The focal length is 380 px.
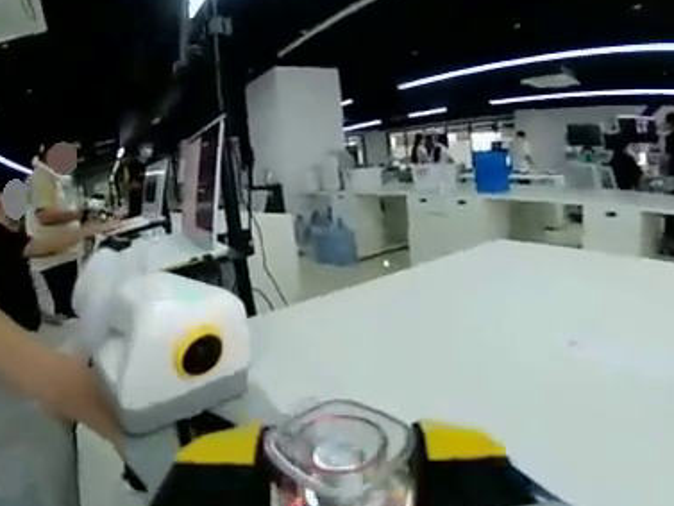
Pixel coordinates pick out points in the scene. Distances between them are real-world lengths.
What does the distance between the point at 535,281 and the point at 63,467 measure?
0.842 metres

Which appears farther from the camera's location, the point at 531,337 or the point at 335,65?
the point at 335,65

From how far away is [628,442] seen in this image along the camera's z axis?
0.780 feet

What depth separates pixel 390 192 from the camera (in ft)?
10.801

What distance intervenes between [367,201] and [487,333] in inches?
134.01

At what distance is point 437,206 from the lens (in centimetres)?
289.1

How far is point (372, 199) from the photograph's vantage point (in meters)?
3.871

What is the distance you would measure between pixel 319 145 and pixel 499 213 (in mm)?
2730

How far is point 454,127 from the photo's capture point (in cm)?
504.8

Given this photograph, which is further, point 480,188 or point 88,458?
point 480,188

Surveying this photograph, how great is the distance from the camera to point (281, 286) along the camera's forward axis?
2247mm

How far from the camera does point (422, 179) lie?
315.3cm

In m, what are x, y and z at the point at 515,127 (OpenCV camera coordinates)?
(2.589, -1.833, 4.814)

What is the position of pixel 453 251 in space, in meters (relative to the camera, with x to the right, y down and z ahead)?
(0.911, -0.016, 2.855)

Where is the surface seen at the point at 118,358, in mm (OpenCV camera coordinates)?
(-97, 46, 141)

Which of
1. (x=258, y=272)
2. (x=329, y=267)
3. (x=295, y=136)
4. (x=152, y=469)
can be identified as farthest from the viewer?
(x=295, y=136)

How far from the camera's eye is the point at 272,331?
24.12 inches

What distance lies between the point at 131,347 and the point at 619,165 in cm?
442.9

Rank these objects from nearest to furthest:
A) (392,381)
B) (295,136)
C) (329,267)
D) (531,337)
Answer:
(392,381) < (531,337) < (329,267) < (295,136)

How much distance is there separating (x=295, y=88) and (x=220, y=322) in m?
4.913

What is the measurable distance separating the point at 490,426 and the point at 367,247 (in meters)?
3.587

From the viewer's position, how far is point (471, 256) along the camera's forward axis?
961 mm

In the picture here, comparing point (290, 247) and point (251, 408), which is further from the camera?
point (290, 247)
